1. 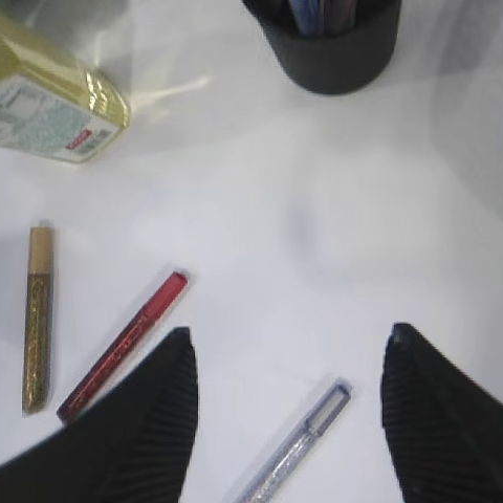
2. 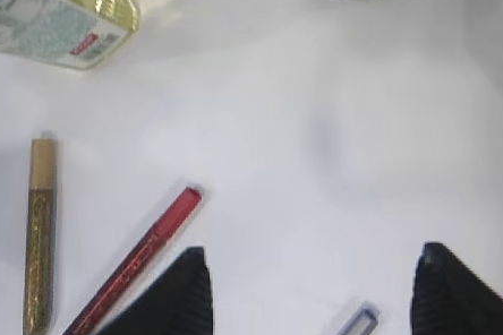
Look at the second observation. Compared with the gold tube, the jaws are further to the right in the image.
